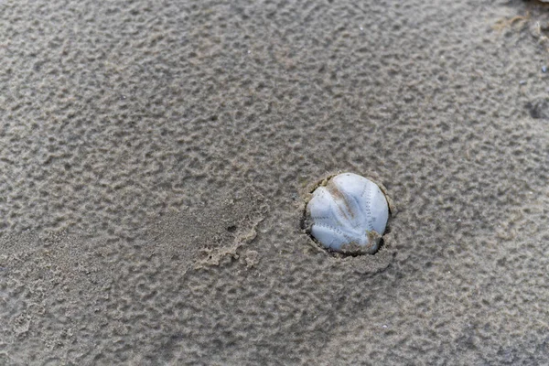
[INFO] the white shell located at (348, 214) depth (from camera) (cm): 40.1
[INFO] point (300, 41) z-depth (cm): 44.0
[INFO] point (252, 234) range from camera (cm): 39.9
